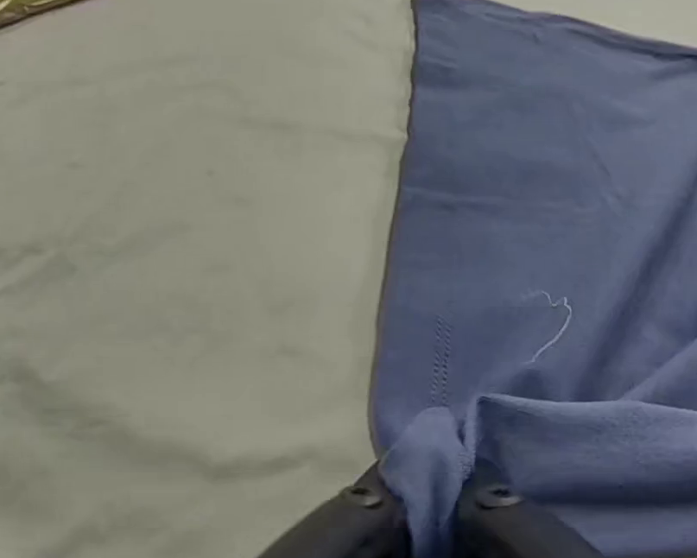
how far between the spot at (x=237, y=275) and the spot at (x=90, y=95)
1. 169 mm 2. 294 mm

1. 169 mm

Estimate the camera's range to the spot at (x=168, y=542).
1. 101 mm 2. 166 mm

1. 101 mm

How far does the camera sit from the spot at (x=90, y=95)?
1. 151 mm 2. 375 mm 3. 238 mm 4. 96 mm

3. 238 mm

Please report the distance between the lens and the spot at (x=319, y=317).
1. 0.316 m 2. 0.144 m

2. 0.144 m

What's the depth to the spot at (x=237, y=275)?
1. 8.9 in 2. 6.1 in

2. 6.1 in

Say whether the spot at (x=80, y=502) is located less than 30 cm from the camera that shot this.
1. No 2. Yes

2. Yes

